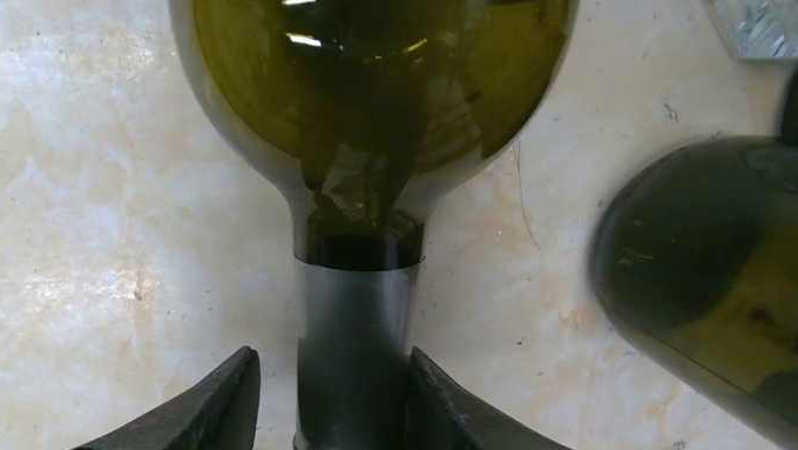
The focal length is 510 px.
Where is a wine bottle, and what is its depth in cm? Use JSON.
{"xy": [717, 243], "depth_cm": 12.1}
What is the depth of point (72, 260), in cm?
14.1
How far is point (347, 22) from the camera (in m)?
0.07
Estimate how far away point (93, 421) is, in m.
0.16
